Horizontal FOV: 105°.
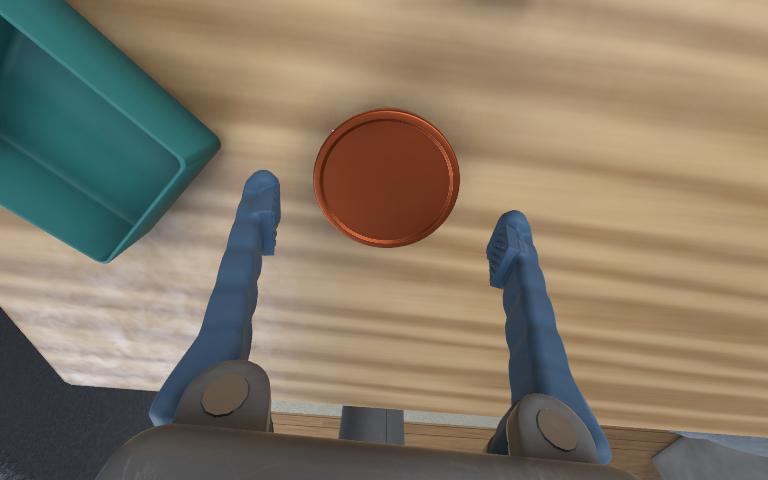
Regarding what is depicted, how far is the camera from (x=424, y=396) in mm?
455

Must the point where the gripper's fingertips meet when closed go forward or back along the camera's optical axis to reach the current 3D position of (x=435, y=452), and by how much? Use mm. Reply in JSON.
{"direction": "back", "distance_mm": 121}

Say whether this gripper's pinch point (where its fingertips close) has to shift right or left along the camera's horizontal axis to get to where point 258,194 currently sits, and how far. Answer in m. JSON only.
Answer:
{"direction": "left", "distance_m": 0.065}

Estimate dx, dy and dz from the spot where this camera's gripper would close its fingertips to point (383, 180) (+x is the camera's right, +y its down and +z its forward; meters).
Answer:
(-0.004, -0.027, 0.034)

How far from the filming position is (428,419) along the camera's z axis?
1836 millimetres

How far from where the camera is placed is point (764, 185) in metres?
0.259

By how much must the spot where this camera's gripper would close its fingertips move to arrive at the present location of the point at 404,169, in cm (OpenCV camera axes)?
(1.1, -3.3, 2.9)

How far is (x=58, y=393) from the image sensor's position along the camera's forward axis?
55.6 cm

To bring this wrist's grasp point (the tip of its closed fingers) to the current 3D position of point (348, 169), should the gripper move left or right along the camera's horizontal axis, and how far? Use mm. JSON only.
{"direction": "left", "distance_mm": 28}

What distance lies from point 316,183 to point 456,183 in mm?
99

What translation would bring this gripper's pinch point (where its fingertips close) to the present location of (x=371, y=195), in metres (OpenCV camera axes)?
(-0.012, -0.017, 0.040)

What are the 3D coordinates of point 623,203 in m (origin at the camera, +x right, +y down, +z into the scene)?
(0.219, -0.033, 0.271)

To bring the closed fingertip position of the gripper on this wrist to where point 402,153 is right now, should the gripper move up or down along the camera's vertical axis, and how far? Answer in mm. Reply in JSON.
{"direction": "up", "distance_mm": 43}

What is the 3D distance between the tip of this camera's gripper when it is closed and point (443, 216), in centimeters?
6.2

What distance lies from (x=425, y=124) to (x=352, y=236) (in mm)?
99

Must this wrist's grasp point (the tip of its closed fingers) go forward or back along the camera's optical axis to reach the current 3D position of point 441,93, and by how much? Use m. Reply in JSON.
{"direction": "forward", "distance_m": 0.048}

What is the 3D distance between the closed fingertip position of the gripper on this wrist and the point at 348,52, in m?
0.126

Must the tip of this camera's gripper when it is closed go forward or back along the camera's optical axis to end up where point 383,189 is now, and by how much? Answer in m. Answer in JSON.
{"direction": "forward", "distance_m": 0.037}

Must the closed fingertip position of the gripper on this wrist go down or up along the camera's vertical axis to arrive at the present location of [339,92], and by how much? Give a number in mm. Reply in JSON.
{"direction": "up", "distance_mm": 97}

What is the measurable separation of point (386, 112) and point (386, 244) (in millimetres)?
99
